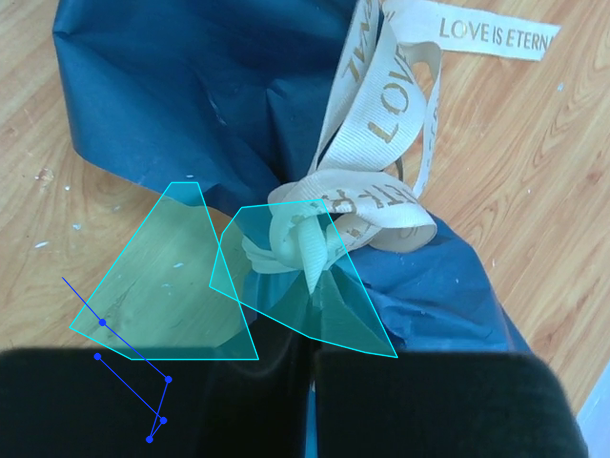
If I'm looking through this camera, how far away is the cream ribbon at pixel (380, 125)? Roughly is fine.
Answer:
Estimated at 13cm.
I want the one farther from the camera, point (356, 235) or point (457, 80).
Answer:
Point (457, 80) is further away.
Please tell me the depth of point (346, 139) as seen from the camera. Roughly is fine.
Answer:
The camera is 13cm from point (346, 139).
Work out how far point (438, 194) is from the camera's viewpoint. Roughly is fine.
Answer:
Roughly 27cm from the viewpoint.
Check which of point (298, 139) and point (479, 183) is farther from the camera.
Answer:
Point (479, 183) is farther.
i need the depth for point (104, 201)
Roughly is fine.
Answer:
Approximately 18cm.
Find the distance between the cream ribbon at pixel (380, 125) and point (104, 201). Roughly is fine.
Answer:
They're about 12cm apart.
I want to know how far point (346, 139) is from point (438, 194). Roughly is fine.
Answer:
16cm or so.
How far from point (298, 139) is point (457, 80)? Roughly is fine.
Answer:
Somewhere around 15cm.
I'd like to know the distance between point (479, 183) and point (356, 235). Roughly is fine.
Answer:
Straight line: 19cm.
